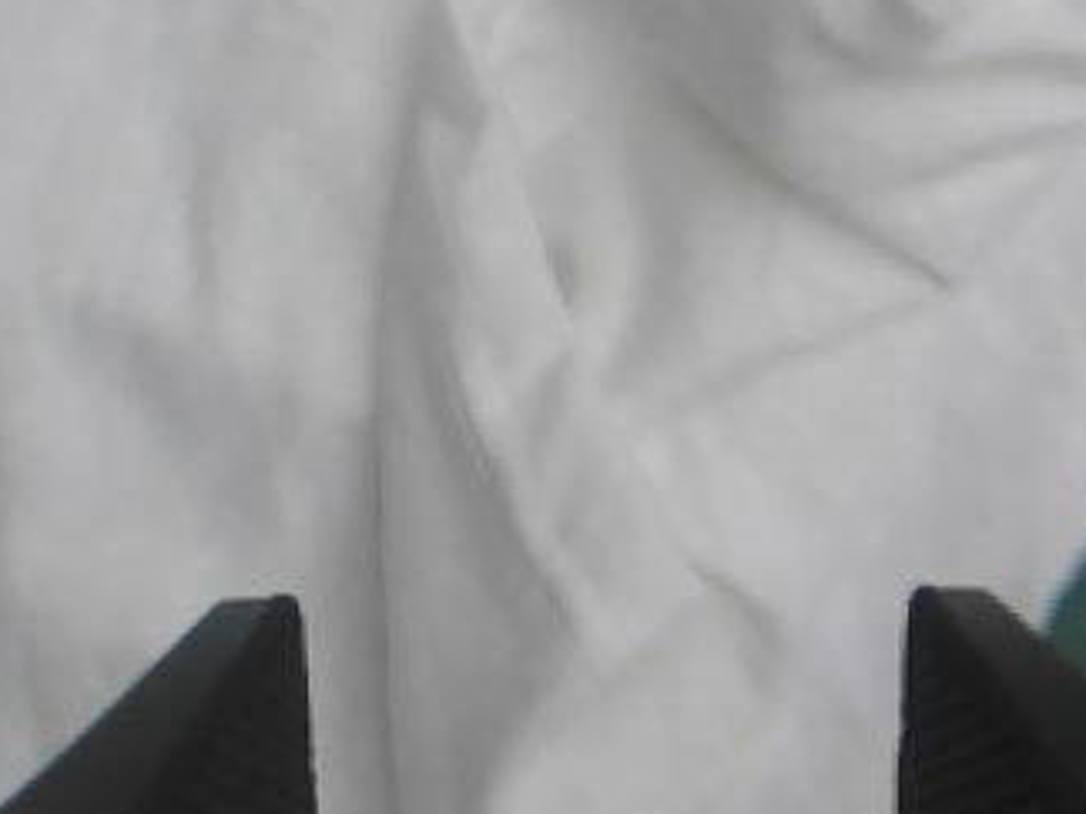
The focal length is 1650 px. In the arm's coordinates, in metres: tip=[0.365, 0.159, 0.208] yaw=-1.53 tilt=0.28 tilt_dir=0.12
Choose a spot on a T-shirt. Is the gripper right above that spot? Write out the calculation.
T-shirt: at (584, 118)
Spot straight below the gripper: (595, 426)
Error right in the picture ~ -0.002 m
Error up in the picture ~ 0.045 m
Picture right, in the arm's axes = (cos(yaw), sin(yaw)) = (cos(-1.53), sin(-1.53)) = (0.041, -0.999)
Picture up, in the arm's axes = (-sin(yaw), cos(yaw)) = (0.999, 0.041)
Move = error right * picture right + error up * picture up = -0.002 * (0.041, -0.999) + 0.045 * (0.999, 0.041) = (0.045, 0.004) m
Goal = tip + move = (0.365, 0.159) + (0.045, 0.004) = (0.410, 0.163) m
Distance to move = sqrt(0.045**2 + 0.004**2) = 0.045 m
Lined up (within 0.02 m)? 0.045 >= 0.02, so no
